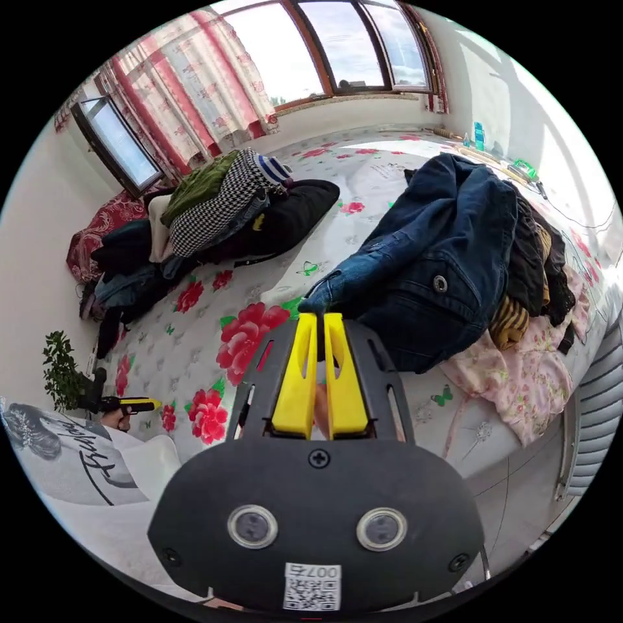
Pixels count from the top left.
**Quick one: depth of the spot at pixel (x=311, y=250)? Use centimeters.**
48.6 centimeters.

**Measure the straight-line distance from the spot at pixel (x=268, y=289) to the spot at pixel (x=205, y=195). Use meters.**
0.298 meters.

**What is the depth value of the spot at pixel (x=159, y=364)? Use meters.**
0.475 meters.

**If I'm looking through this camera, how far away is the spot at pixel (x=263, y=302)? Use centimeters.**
44.9 centimeters.

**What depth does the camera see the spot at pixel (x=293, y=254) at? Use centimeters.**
50.2 centimeters.

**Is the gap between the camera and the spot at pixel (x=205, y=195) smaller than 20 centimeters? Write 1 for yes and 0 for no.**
0

